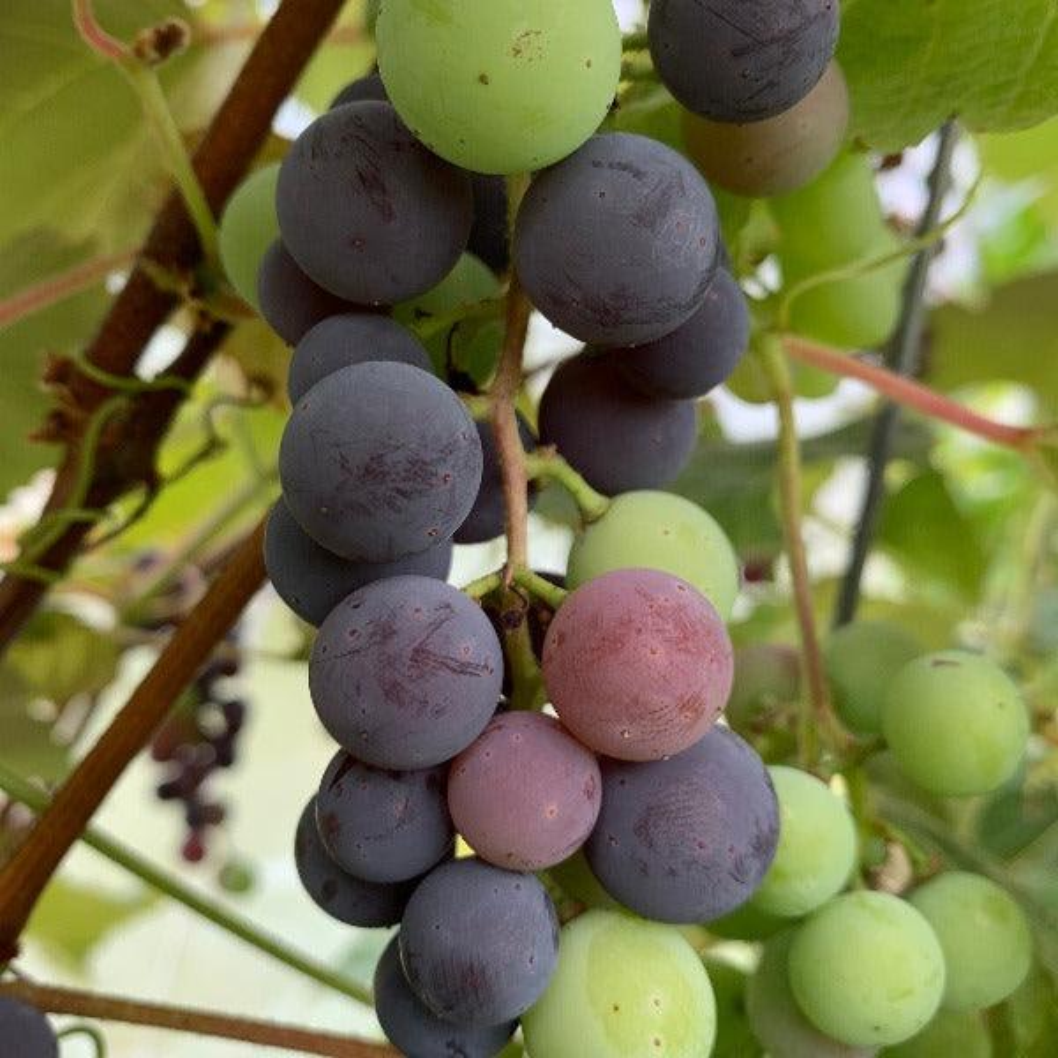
Q: Can I get the width of the purple grape at (618, 240)? Reply in plain English.
A: To grasp the purple grape at (618, 240), the gripper must open about 17 mm.
Q: Tell me the width of the reddish purple grape at (686, 831) in the real world. Reply in plain English.
A: Side to side, the width of the reddish purple grape at (686, 831) is about 17 mm.
Q: What is the length of the green grape at (660, 545) at its widest or tallest, whichever is longer? Reply in plain English.
A: Measured along its longest side, the green grape at (660, 545) is about 14 mm.
Q: How much is the width of the pink grape at (637, 663)? Reply in plain English.
A: The pink grape at (637, 663) is approximately 16 mm in width.
Q: Roughly how long would you say the grape stem at (799, 566) is? Reply in plain English.
A: Along its longest axis, the grape stem at (799, 566) measures 47 mm.
